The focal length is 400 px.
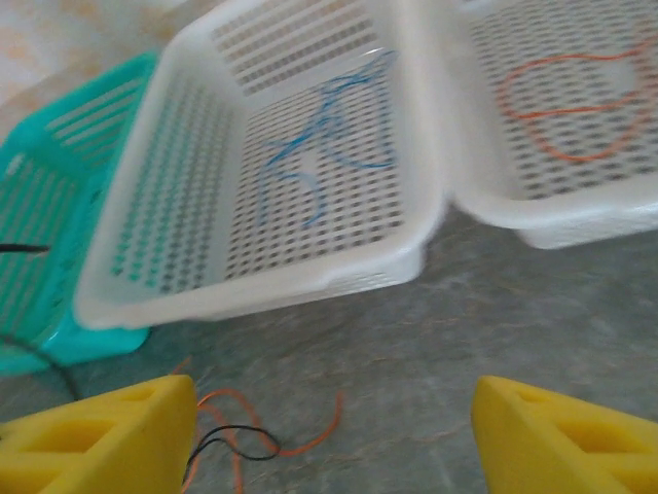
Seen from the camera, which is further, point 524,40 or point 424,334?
point 524,40

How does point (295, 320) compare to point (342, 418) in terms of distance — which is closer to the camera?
point (342, 418)

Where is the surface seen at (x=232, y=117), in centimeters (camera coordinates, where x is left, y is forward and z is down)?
(11.8, 47.2, -14.8)

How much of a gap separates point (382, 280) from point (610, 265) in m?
0.14

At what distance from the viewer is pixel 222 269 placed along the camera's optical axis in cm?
37.5

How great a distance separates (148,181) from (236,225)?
3.48 inches

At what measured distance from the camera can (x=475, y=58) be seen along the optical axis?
368 millimetres

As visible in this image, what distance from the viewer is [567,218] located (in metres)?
0.17

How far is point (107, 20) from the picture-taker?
0.51 m

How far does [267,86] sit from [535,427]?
1.545 feet

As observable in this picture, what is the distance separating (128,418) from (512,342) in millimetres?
231

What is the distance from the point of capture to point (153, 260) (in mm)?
331

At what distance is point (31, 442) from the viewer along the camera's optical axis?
0.06m

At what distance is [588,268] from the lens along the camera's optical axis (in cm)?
24.8

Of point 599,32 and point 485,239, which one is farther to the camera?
point 599,32

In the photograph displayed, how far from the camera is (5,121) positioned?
0.66m

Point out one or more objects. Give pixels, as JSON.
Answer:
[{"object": "wiry red-orange cable", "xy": [315, 444]}]

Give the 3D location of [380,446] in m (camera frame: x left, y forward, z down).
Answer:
(-0.030, 0.250, 0.126)
